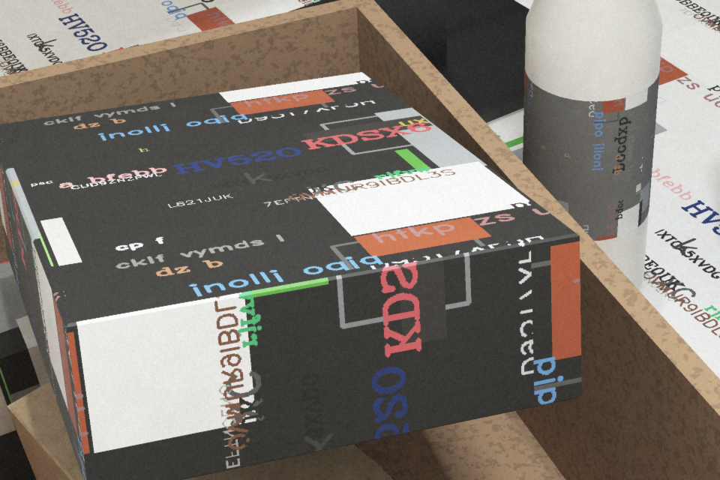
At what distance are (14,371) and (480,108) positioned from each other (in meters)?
0.361

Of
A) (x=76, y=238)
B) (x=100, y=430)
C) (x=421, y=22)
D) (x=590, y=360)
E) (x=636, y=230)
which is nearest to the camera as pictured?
(x=100, y=430)

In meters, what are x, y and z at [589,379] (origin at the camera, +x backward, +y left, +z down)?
(-0.635, -0.089, 0.054)

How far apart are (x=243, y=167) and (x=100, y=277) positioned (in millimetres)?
104

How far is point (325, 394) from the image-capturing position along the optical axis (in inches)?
19.67

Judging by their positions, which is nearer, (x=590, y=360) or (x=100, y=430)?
(x=100, y=430)

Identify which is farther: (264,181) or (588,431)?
(588,431)

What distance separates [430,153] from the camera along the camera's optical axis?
59.1cm

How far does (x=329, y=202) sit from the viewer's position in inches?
21.61

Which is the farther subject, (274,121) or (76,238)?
(274,121)

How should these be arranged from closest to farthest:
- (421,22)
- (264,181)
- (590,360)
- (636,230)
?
(264,181) → (590,360) → (636,230) → (421,22)

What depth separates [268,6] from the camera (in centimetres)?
104.8

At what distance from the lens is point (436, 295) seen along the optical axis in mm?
500

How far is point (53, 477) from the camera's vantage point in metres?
0.609

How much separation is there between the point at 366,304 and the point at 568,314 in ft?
0.223

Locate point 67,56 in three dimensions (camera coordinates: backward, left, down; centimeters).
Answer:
(-100.6, 17.9, -11.2)

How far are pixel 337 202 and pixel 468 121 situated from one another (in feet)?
0.527

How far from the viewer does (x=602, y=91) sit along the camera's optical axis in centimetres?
71.1

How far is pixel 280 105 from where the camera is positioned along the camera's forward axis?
0.659m

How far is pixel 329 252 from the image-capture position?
50.6 cm

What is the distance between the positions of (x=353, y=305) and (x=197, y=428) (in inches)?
2.33

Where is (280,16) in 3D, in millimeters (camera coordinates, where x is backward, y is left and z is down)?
(-778, 38, -106)

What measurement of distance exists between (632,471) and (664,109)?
356 mm
